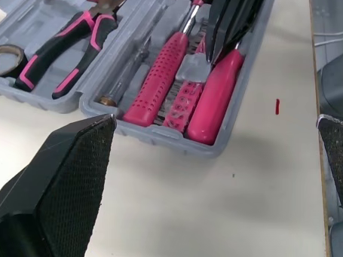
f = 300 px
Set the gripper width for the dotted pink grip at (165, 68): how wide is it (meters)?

0.02m

